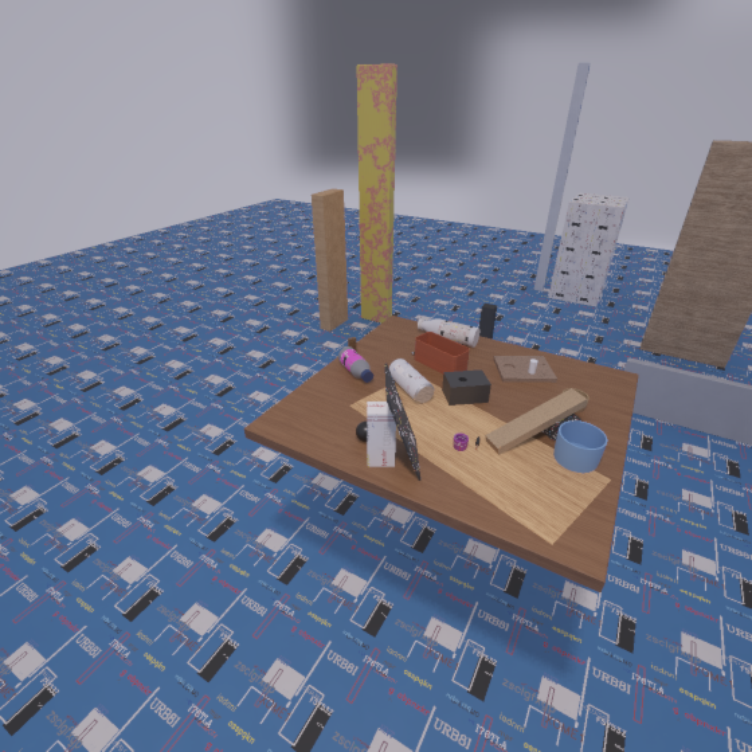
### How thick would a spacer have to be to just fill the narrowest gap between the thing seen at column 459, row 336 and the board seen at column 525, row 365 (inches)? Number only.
2.8

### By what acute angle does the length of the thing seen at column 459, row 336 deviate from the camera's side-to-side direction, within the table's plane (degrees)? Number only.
30

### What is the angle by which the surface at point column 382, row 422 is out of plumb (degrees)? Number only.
0

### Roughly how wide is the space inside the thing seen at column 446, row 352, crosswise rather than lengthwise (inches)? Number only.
2.4

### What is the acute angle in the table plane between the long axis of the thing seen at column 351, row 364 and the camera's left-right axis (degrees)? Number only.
62

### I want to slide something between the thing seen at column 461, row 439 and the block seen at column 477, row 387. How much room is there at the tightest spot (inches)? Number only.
5.0

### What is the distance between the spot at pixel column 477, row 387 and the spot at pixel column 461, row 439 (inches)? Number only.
6.1

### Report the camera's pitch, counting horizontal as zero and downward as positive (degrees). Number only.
32

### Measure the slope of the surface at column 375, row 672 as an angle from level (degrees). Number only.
0

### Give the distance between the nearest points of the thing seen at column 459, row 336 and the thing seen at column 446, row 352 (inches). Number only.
2.7

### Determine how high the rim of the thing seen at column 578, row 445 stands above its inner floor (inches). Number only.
2.1

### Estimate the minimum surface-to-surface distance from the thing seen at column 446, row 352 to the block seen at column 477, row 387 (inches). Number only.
1.9

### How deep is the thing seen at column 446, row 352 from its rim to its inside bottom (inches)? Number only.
2.4

